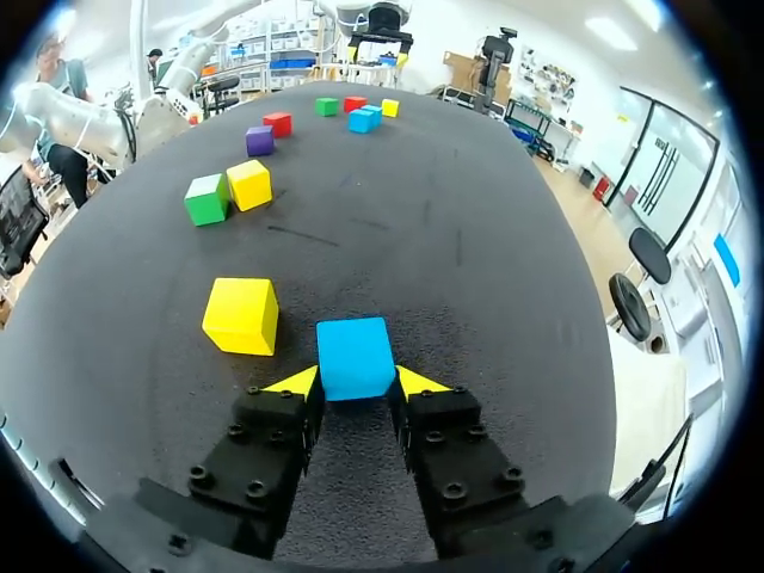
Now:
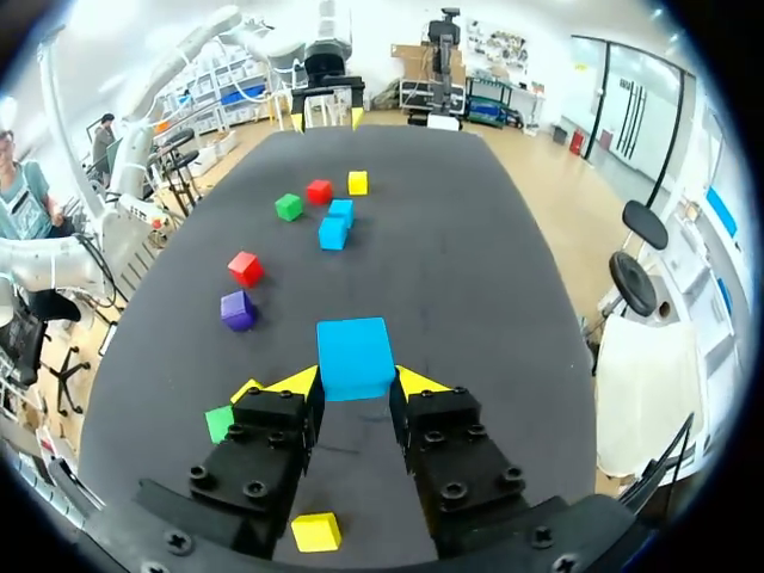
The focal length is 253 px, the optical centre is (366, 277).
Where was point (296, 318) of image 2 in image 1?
[310, 154]
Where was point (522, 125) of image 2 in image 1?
[552, 159]
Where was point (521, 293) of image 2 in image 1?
[523, 199]
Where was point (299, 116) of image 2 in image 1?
[354, 49]
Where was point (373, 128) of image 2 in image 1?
[411, 94]
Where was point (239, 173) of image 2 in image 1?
[284, 93]
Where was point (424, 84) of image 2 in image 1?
[467, 94]
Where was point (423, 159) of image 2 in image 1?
[450, 117]
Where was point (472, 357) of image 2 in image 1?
[472, 212]
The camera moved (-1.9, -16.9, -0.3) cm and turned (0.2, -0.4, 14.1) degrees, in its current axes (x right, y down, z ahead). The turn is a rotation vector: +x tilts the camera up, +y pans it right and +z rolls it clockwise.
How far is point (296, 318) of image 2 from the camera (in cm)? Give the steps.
In image 1: (310, 154)
Lens distortion: too large to triangulate
Depth by eye: about 27.1 cm
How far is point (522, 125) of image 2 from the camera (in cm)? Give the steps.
In image 1: (552, 159)
Lens distortion: too large to triangulate
Depth by eye: about 304.1 cm
